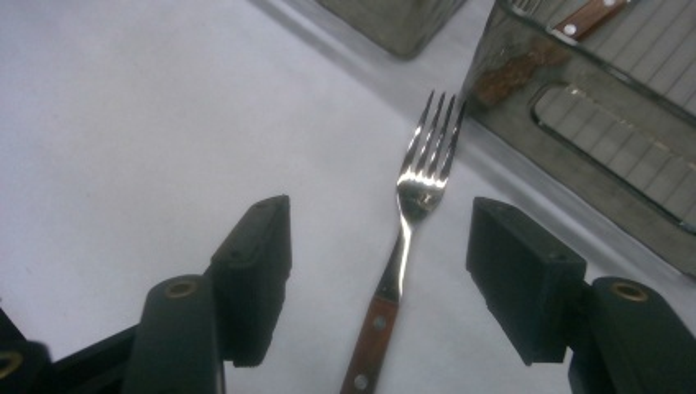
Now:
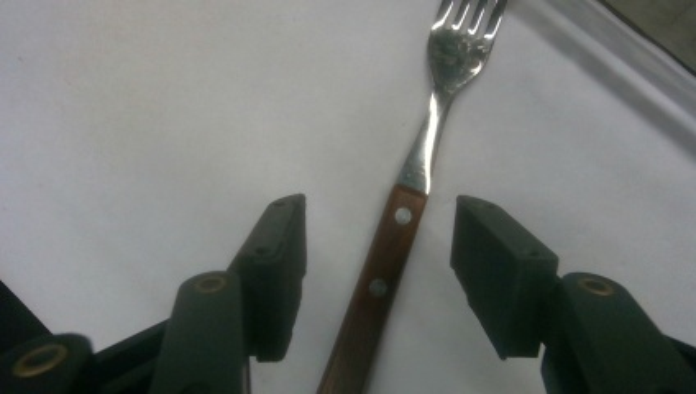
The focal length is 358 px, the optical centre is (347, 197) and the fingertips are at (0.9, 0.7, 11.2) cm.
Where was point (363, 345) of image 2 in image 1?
out of view
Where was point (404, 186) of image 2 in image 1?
[381, 298]
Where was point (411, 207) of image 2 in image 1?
[386, 316]
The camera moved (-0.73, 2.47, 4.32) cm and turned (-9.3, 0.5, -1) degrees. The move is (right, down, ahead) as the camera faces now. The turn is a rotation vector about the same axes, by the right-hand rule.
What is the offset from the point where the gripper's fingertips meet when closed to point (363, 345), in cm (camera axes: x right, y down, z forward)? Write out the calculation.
Match in image 1: out of view, so can't triangulate
Depth ≈ 12.5 cm
Right of the camera = (x − centre x) × depth ÷ focal length = (363 − 347) × 12.5 ÷ 358 = 0.6 cm
Down from the camera = (y − centre y) × depth ÷ focal length = (345 − 197) × 12.5 ÷ 358 = 5.2 cm
From the fingertips = (right, down, depth) − fingertips = (0.6, 5.2, 12.5) − (0.9, 0.7, 11.2) = (-0.3, 4.5, 1.3) cm
If I closed now, would that point be between the fingertips? no
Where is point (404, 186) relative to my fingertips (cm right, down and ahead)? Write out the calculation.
Match in image 1: (381, 298)
Lens distortion: small
With the camera's turn undone = (381, 298) rotated by (9.3, -0.5, 1) degrees = (376, 238)
Disparity in y = 238 − 186 = 52 px
Pixels from centre = 238 − 197 = 41 px
Depth = (focal length × move down − pixels from centre × move ahead) ÷ disparity = (358 × 2.47 − 41 × 4.32) ÷ 52 = (884.26 − 177.12) ÷ 52 = 707.14 ÷ 52 = 13.6 cm
Right of the camera = (x − centre x) × depth ÷ focal length = (404 − 347) × 13.6 ÷ 358 = 2.2 cm
Down from the camera = (y − centre y) × depth ÷ focal length = (186 − 197) × 13.6 ÷ 358 = -0.4 cm
From the fingertips = (right, down, depth) − fingertips = (2.2, -0.4, 13.6) − (0.9, 0.7, 11.2) = (1.3, -1.1, 2.4) cm
If I closed now, would that point be between the fingertips? no
